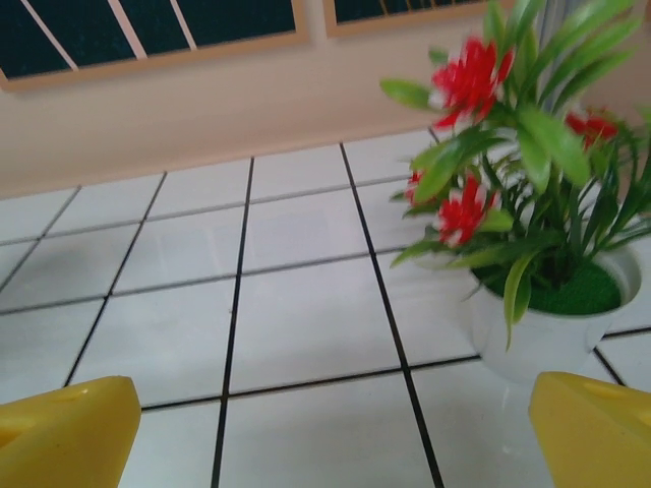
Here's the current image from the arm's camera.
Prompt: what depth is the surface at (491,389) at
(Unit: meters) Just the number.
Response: 0.201

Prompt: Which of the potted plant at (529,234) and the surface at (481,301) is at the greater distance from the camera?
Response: surface at (481,301)

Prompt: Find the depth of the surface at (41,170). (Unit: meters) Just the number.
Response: 0.476

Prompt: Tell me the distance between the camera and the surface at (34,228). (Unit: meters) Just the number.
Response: 0.394

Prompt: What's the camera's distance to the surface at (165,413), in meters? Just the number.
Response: 0.216

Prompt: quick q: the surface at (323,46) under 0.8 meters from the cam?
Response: yep

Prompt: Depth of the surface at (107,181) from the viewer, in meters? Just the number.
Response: 0.455

